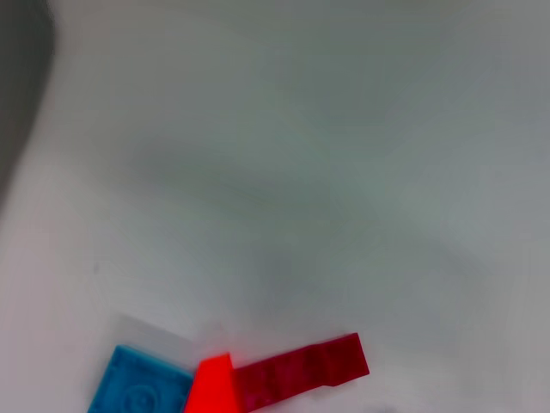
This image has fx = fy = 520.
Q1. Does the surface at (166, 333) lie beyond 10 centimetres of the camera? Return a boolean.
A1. true

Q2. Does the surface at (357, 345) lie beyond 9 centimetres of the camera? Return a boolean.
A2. true

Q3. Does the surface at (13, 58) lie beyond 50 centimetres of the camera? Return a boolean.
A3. false

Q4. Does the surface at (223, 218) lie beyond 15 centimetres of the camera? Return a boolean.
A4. true

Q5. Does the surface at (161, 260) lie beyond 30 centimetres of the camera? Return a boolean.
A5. false

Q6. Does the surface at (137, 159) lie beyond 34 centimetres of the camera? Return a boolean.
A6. false

